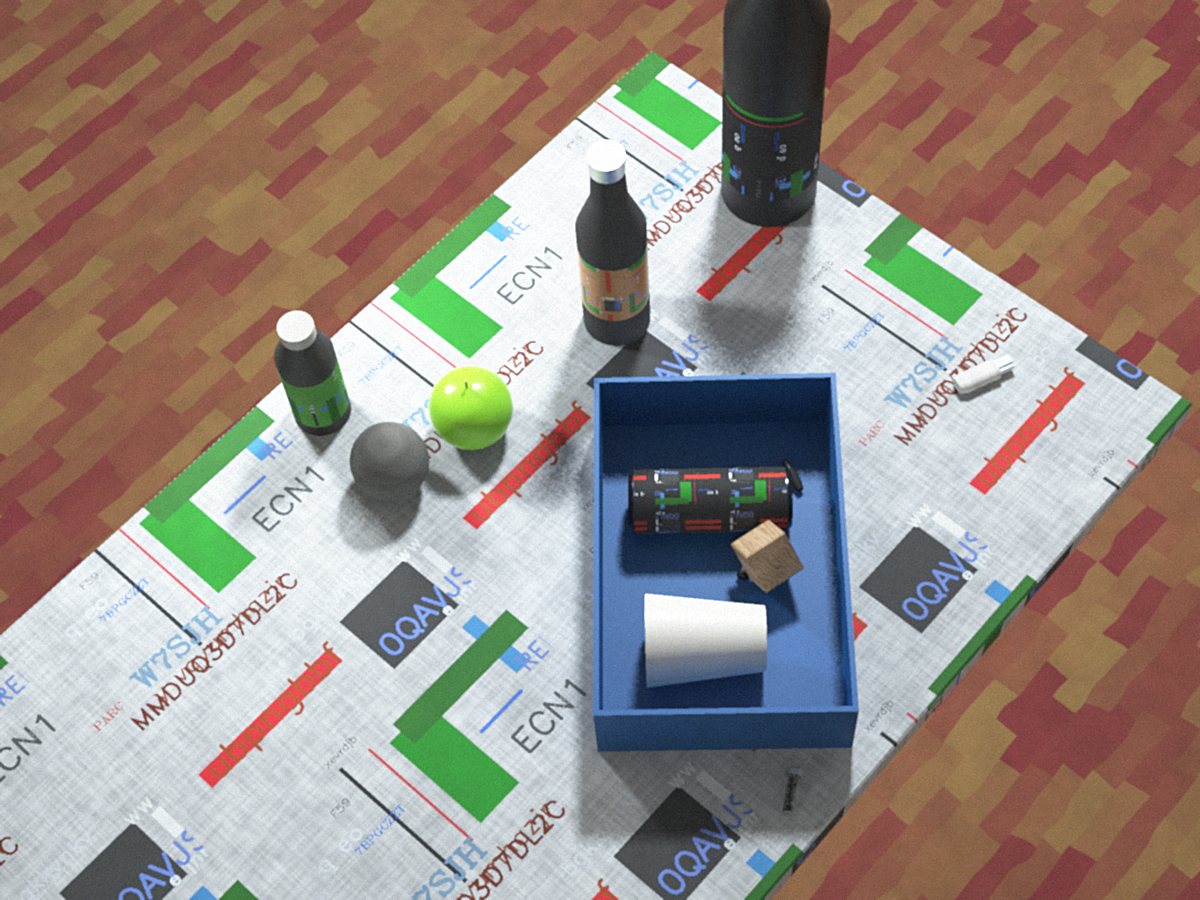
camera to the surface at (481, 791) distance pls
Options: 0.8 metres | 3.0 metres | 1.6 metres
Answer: 1.6 metres
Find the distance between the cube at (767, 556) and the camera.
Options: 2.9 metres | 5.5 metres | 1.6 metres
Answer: 1.6 metres
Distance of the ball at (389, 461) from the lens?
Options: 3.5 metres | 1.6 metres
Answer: 1.6 metres
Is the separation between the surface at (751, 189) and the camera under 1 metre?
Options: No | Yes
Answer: No
